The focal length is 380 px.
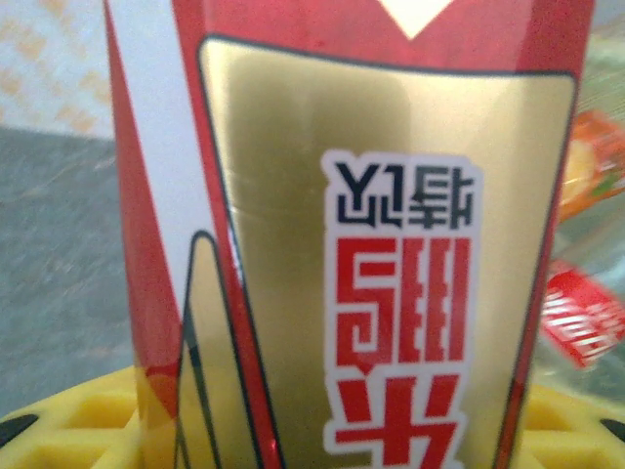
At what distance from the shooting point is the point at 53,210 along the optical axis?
20.75 inches

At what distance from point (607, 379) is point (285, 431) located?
314 mm

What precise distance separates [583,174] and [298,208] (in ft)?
0.935

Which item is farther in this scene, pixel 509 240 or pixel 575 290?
pixel 575 290

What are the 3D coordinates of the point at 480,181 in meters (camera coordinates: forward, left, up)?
(0.055, -0.024, 0.007)

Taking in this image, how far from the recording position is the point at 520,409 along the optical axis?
0.061 m

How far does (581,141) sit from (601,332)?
129 millimetres

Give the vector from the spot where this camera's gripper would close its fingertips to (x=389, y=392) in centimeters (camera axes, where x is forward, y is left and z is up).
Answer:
(-3.9, -1.0, 1.2)

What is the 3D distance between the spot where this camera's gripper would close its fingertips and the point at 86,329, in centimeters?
45.2

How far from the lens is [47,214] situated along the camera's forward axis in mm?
523

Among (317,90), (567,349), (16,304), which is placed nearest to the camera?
(317,90)

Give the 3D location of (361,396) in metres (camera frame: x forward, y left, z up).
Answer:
(0.054, -0.006, -0.024)

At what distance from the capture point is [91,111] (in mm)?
549

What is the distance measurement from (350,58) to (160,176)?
0.031 m

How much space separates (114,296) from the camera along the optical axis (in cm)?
46.7

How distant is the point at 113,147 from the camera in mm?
585

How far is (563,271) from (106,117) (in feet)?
1.944

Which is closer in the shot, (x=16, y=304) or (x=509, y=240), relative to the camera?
(x=509, y=240)

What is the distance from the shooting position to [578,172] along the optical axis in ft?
0.867

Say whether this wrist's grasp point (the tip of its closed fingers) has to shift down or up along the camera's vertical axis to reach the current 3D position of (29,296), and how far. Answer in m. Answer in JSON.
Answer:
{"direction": "down", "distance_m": 0.045}

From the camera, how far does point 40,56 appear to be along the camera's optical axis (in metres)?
0.475

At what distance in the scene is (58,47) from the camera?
0.461 meters

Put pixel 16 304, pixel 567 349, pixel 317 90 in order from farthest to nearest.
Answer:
1. pixel 16 304
2. pixel 567 349
3. pixel 317 90

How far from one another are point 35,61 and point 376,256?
1.993ft

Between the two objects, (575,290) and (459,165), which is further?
(575,290)

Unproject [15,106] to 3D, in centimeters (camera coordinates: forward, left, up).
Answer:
(56.2, 44.8, 18.5)

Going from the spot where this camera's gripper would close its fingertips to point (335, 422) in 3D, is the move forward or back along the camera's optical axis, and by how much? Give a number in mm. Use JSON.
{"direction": "back", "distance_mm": 39}
